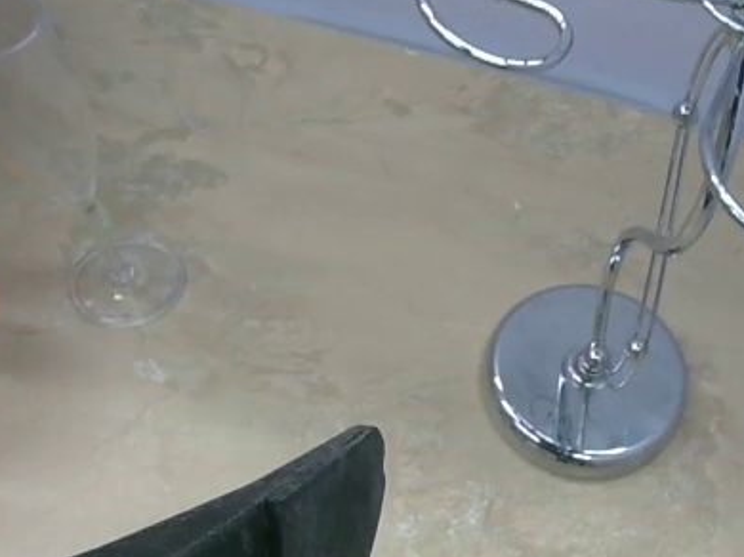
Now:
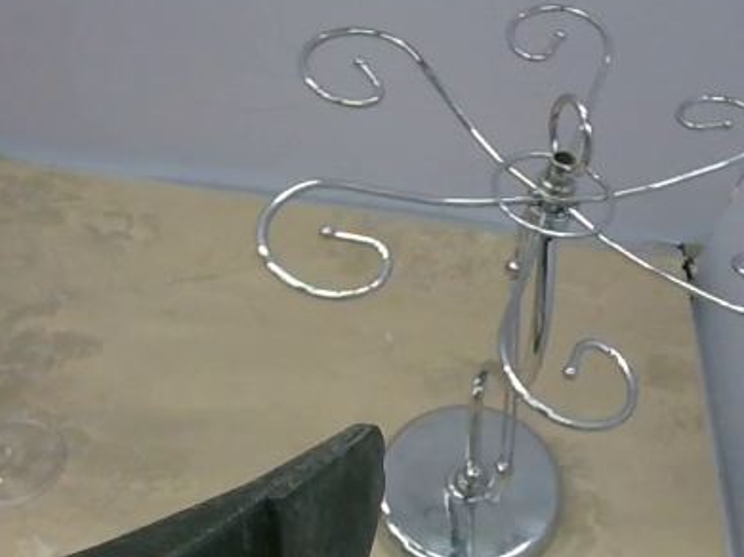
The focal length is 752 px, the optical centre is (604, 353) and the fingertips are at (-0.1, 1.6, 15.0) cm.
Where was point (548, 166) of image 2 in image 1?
out of view
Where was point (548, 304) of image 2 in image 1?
[731, 141]
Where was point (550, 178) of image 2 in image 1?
out of view
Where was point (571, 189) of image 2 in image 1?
out of view
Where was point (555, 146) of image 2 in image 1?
out of view
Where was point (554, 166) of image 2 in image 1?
out of view
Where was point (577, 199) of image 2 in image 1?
out of view
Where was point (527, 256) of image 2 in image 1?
[706, 93]
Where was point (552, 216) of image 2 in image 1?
out of view
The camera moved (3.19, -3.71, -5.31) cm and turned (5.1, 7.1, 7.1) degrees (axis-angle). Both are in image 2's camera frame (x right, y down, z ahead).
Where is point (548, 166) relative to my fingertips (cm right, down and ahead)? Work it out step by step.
Same point in image 1: out of view, so can't triangulate
Depth by eye ≈ 32.0 cm
Right of the camera = (x − centre x) × depth / focal length = (548 − 604) × 32.0 / 752 = -2.4 cm
Down from the camera = (y − centre y) × depth / focal length = (166 − 353) × 32.0 / 752 = -8.0 cm
From the fingertips = (right, down, depth) − fingertips = (-2.4, -8.0, 32.0) − (-0.1, 1.6, 15.0) = (-2.3, -9.6, 17.0) cm
If I closed now, would that point be between the fingertips? no
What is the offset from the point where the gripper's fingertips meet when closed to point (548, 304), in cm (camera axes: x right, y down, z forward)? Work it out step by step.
Same point in image 1: (731, 141)
Lens distortion: small
Without the rotation = (731, 141) rotated by (-5.1, -7.1, -7.1) degrees = (613, 206)
Disparity in y = 206 − 304 = -98 px
Pixels from centre = 206 − 353 = -147 px
Depth = (focal length × move down − pixels from centre × move ahead) / disparity = (752 × (-3.71) − (-147) × (-5.31)) / (-98) = (-2789.92 − 780.57) / (-98) = -3570.49 / (-98) = 36.4 cm
Right of the camera = (x − centre x) × depth / focal length = (548 − 604) × 36.4 / 752 = -2.7 cm
Down from the camera = (y − centre y) × depth / focal length = (304 − 353) × 36.4 / 752 = -2.4 cm
From the fingertips = (right, down, depth) − fingertips = (-2.7, -2.4, 36.4) − (-0.1, 1.6, 15.0) = (-2.6, -4.0, 21.4) cm
If I closed now, would that point be between the fingertips? no
